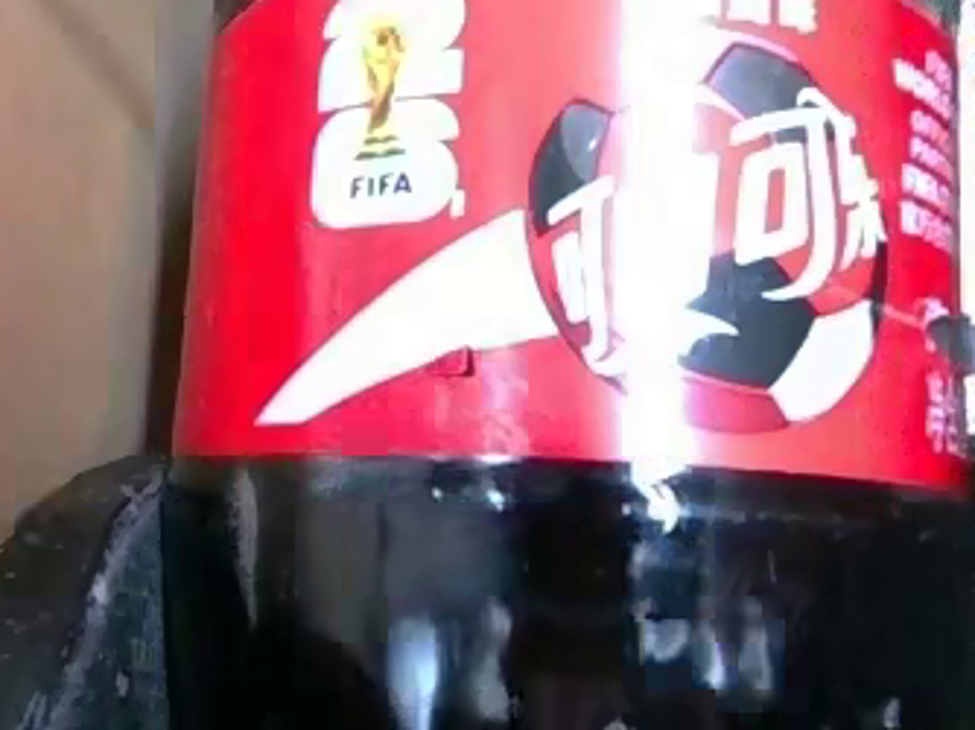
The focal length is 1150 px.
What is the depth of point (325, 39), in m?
0.07
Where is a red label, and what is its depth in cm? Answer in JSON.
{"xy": [547, 194], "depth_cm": 6.8}
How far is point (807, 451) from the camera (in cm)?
7.0
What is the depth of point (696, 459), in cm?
6.8
